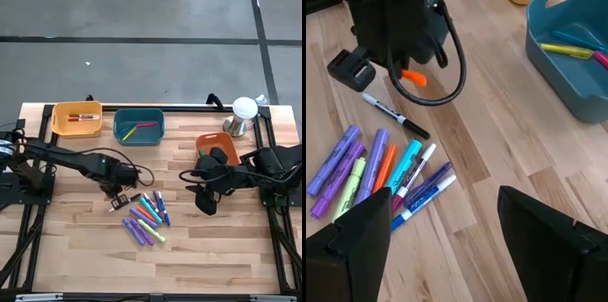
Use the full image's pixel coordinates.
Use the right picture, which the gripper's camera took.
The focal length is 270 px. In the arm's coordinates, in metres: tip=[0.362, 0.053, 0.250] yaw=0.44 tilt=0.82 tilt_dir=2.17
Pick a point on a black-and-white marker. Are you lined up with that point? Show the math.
Black-and-white marker: at (394, 115)
Going straight down, the gripper lands at: (465, 255)
Offset right in the image ≈ -0.097 m
Offset up in the image ≈ 0.204 m
Image right, in the arm's axes = (cos(yaw), sin(yaw)) = (cos(0.44), sin(0.44)) = (0.905, 0.426)
Image up, in the arm's axes = (-sin(yaw), cos(yaw)) = (-0.426, 0.905)
Move = offset right × image right + offset up × image up = -0.097 × (0.905, 0.426) + 0.204 × (-0.426, 0.905) = (-0.175, 0.143) m
Goal = tip + move = (0.362, 0.053) + (-0.175, 0.143) = (0.187, 0.196) m
Distance to move = √((-0.175)² + 0.143²) = 0.226 m
Lined up (within 0.02 m)? 0.226 ≥ 0.02, so no
